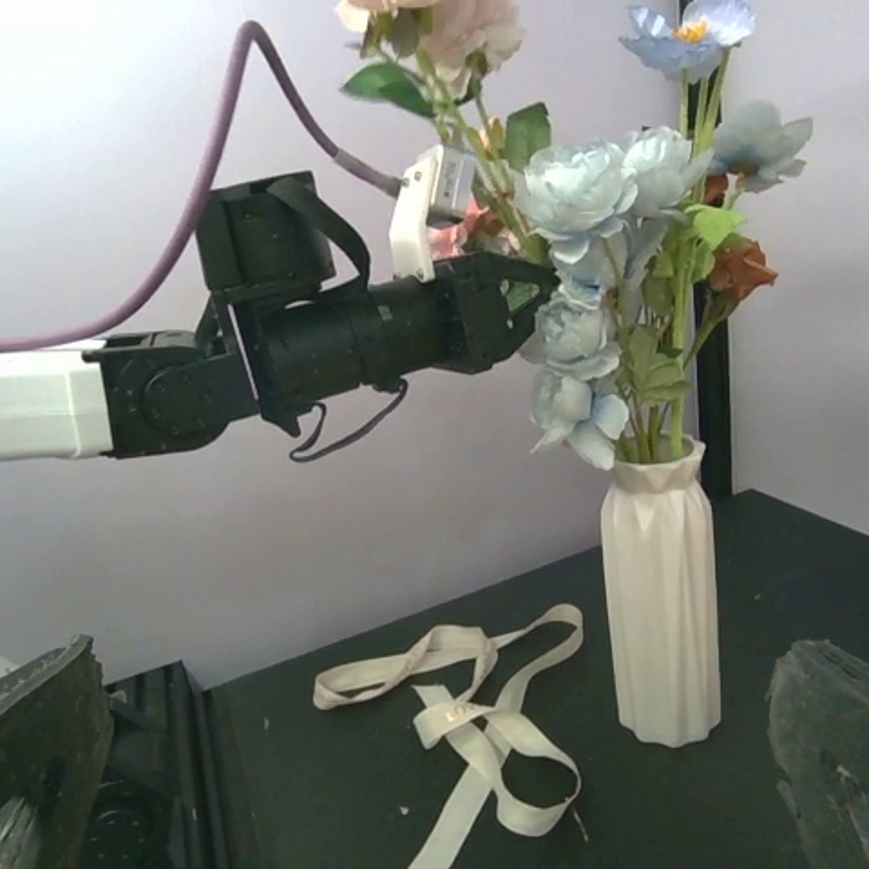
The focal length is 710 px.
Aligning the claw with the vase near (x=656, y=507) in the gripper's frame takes 15.7 cm to the right and 18.8 cm down.
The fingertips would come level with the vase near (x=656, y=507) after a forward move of 35.3 cm.
